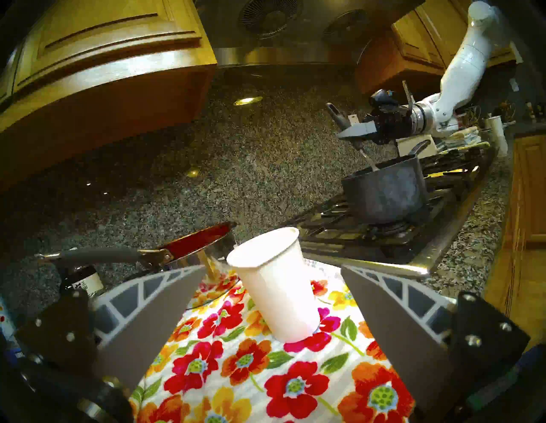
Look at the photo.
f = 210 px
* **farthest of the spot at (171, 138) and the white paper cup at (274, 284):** The spot at (171, 138).
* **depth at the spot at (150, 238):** 58.1 cm.
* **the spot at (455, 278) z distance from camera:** 19.9 cm.
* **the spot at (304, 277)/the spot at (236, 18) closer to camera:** The spot at (304, 277).
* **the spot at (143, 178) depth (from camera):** 58.0 cm.
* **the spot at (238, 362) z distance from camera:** 20.7 cm.
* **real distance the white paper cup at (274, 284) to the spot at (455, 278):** 20.2 cm.
